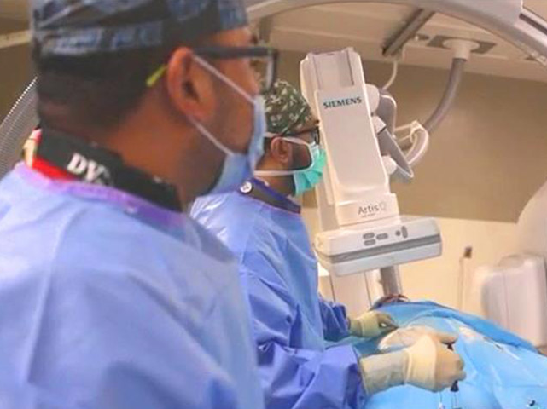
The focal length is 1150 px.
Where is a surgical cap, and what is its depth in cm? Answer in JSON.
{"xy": [286, 108], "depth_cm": 240.9}
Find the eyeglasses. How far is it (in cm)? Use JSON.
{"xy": [228, 52], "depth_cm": 141.1}
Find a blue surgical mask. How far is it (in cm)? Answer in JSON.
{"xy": [234, 158], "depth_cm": 144.1}
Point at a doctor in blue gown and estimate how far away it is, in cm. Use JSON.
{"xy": [296, 290], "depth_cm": 233.9}
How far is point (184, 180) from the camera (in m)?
1.42
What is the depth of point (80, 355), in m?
1.27
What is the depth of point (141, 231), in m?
1.34
